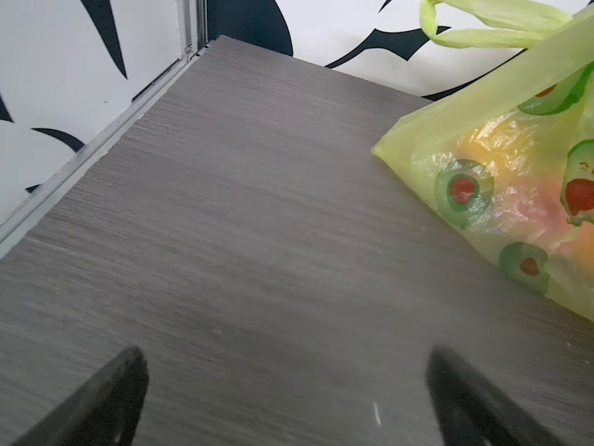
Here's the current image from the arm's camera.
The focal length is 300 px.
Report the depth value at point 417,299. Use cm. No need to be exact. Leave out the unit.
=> 23
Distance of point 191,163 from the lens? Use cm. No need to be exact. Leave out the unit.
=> 25
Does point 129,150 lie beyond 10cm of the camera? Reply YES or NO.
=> YES
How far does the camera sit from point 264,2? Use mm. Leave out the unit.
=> 385
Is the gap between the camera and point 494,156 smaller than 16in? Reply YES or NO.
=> YES
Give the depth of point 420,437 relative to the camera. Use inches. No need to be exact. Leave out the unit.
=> 7
